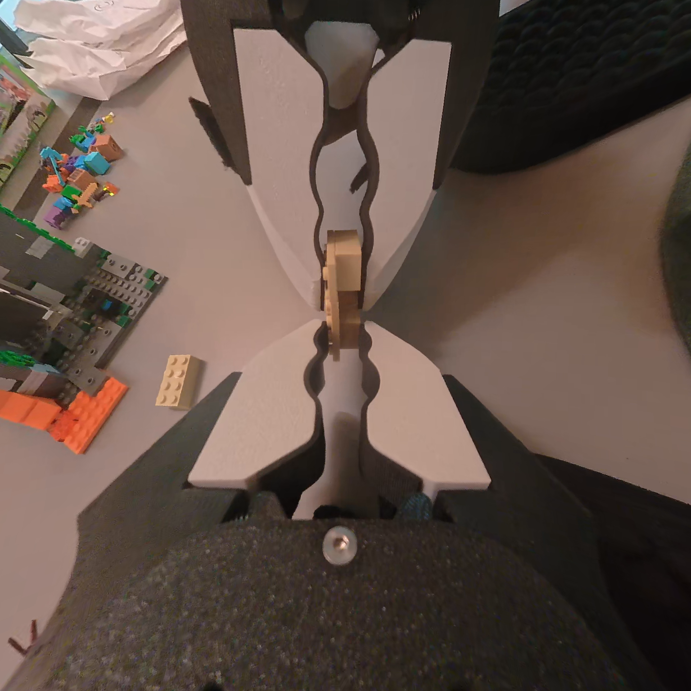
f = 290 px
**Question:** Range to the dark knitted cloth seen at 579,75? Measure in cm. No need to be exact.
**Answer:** That's 17 centimeters.

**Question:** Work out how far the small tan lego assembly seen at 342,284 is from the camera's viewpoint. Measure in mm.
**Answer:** It's roughly 117 millimeters from the lens.

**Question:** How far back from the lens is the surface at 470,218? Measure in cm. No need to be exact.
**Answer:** Looks like 18 centimeters.

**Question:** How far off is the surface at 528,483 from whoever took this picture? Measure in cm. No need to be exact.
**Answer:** Somewhere near 6 centimeters.

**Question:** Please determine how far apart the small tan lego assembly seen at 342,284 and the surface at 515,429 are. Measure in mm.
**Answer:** Just about 103 millimeters.

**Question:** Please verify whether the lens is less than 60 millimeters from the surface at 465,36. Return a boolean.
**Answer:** False

